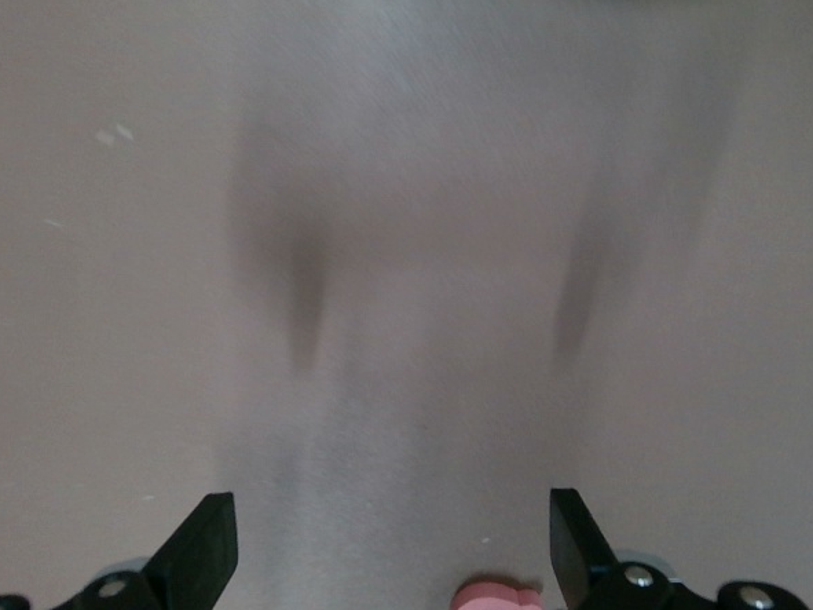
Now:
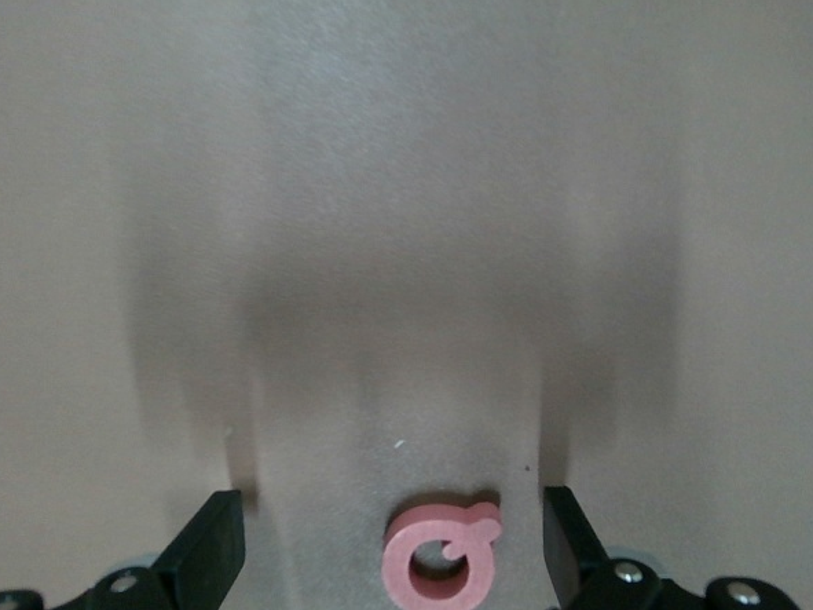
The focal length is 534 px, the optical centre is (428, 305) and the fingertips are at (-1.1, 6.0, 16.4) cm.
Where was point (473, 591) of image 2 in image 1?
out of view
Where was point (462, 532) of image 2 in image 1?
out of view
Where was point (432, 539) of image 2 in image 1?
[490, 609]
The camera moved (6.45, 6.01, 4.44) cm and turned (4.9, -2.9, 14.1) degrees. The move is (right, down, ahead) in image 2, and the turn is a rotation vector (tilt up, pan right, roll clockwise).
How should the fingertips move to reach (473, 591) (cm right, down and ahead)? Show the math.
Same point in image 1: out of view, so can't triangulate
Estimated depth ≈ 15.5 cm
Right of the camera = (x − centre x) × depth / focal length = (473 − 428) × 15.5 / 534 = 1.3 cm
Down from the camera = (y − centre y) × depth / focal length = (591 − 305) × 15.5 / 534 = 8.3 cm
Offset = (right, down, depth) − fingertips = (1.3, 8.3, 15.5) − (-1.1, 6.0, 16.4) = (2.4, 2.3, -0.9) cm
Between the fingers? no
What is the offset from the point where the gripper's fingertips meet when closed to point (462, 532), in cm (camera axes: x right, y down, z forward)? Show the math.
Same point in image 1: out of view, so can't triangulate
Estimated depth ≈ 15.2 cm
Right of the camera = (x − centre x) × depth / focal length = (462 − 428) × 15.2 / 534 = 1.0 cm
Down from the camera = (y − centre y) × depth / focal length = (532 − 305) × 15.2 / 534 = 6.5 cm
Offset = (right, down, depth) − fingertips = (1.0, 6.5, 15.2) − (-1.1, 6.0, 16.4) = (2.1, 0.5, -1.2) cm
Between the fingers? maybe
